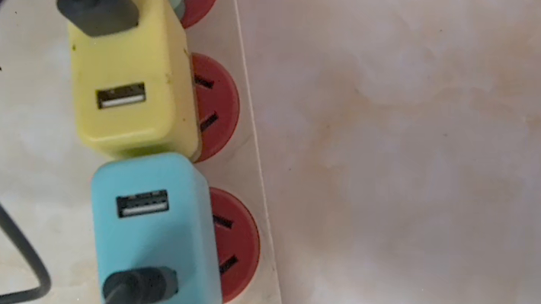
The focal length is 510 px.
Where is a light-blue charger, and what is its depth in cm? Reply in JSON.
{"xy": [150, 193], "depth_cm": 12.5}
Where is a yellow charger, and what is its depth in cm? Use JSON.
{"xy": [130, 70], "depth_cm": 12.8}
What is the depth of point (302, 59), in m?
0.208
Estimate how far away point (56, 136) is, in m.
0.213
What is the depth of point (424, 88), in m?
0.203
